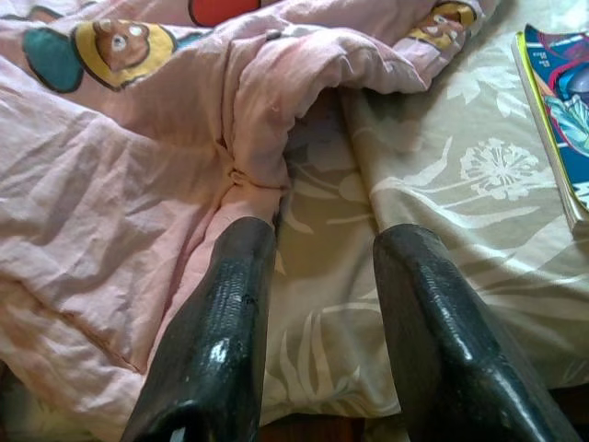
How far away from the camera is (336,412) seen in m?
0.272

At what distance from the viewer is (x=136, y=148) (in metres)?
0.255

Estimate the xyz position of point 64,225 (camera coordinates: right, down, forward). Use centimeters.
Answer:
(-14.6, 0.2, 22.9)

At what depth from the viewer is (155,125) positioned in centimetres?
26.2

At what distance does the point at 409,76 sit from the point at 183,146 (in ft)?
0.613

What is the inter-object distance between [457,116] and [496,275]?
145 mm

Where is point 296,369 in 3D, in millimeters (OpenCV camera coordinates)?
(-1, 100, 252)

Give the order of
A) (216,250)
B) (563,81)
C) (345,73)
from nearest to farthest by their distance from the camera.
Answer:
(216,250) < (345,73) < (563,81)

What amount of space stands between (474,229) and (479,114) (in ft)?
0.379

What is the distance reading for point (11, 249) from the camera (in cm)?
21.3

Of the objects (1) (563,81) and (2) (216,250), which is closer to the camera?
(2) (216,250)

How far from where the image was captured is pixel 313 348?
251 mm

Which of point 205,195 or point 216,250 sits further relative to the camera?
point 205,195

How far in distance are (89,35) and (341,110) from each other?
20.0 centimetres

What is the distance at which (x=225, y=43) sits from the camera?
24.1cm

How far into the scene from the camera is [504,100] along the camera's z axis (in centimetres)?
32.3

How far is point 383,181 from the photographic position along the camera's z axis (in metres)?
0.270

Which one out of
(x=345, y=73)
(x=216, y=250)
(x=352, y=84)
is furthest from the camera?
(x=352, y=84)

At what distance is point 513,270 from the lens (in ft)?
0.837

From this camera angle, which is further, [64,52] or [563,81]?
[563,81]

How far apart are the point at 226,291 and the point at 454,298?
0.040 meters

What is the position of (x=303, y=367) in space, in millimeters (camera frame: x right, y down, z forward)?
(3, 99, 252)

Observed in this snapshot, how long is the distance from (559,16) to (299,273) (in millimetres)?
378
